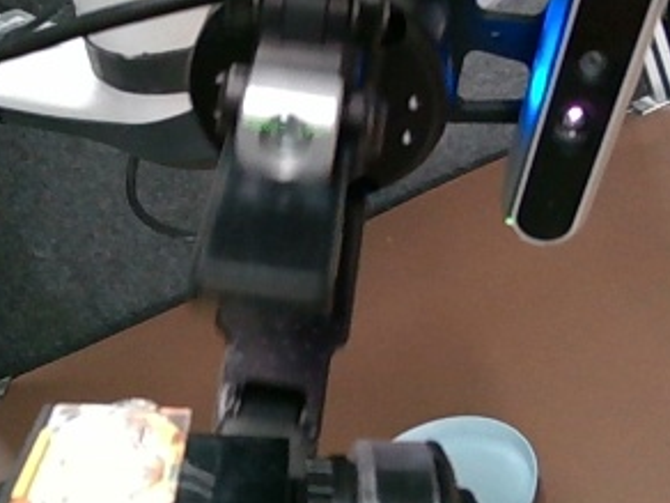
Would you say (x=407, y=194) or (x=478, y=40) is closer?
(x=478, y=40)

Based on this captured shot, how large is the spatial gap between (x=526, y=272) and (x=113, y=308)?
70.8 centimetres

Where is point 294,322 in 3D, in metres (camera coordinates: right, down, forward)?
(-0.008, 0.013, 0.168)

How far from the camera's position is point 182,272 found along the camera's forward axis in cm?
144.4

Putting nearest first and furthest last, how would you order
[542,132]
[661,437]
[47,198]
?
[542,132], [661,437], [47,198]

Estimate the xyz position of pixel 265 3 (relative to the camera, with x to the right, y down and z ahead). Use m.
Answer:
(-0.015, -0.053, 0.186)

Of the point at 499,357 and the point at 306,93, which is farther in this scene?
the point at 499,357

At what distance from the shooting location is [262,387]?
15.4 centimetres

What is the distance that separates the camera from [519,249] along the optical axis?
1.135 meters

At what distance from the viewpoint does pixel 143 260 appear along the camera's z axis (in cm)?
143.3

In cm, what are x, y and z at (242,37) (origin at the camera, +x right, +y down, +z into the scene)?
(-2.1, -4.8, 19.5)

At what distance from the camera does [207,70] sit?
21.1 cm

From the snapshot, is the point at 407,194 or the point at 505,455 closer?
the point at 505,455

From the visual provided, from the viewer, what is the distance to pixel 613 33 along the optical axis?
0.227 meters

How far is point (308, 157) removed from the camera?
175 millimetres

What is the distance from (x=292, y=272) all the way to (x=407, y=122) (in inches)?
2.97

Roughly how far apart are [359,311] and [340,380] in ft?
0.463

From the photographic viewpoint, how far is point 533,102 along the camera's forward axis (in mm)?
247

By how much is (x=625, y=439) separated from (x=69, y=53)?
23.80 inches

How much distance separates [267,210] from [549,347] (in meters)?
0.809

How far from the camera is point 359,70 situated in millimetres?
188

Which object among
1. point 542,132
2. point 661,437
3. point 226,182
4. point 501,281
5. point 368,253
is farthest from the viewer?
point 368,253

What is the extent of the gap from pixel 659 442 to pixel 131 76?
591 mm
